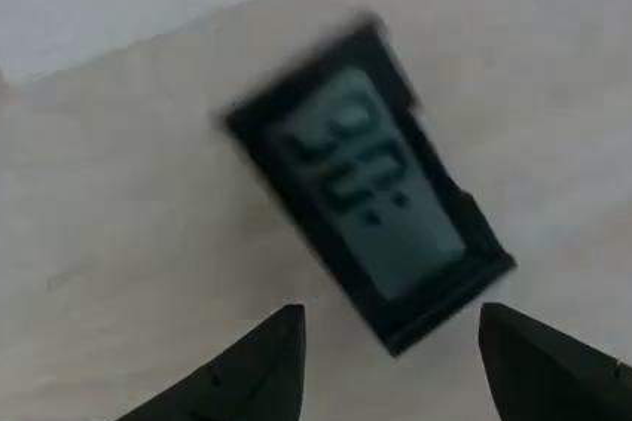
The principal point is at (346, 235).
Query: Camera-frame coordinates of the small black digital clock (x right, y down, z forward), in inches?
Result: [0.4, 0.0, 3.8]
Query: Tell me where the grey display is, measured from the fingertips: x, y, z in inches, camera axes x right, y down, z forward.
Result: [-0.5, -1.4, -0.8]
